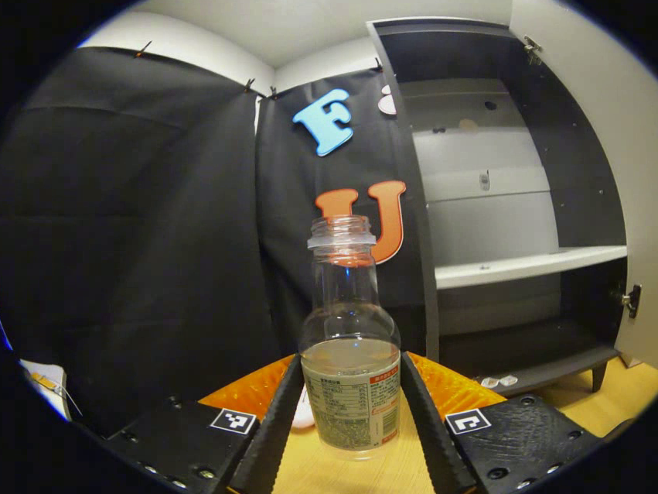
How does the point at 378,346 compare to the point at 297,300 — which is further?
the point at 297,300

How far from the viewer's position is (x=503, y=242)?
1.489ft

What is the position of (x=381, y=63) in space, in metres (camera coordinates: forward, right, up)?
(0.295, 0.073, 0.348)

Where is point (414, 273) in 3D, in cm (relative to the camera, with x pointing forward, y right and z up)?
(68.3, 24.8, -8.9)

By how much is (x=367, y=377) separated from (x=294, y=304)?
802mm

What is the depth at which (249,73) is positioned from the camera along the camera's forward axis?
57.25 inches

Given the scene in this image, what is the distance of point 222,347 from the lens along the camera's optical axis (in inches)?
28.31

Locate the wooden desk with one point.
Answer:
(346,477)

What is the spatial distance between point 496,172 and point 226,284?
87.7 centimetres

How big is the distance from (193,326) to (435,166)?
2.846ft

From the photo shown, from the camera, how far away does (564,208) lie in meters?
0.351

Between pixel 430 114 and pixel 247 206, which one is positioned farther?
pixel 247 206

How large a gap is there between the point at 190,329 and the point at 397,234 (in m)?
0.735

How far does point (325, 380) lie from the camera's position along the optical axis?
0.311ft

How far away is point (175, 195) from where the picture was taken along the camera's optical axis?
67.8 centimetres

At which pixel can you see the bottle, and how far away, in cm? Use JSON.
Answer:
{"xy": [350, 368], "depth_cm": 9.3}

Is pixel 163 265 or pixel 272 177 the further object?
pixel 272 177

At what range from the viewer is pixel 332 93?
0.901m

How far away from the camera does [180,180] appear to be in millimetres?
692
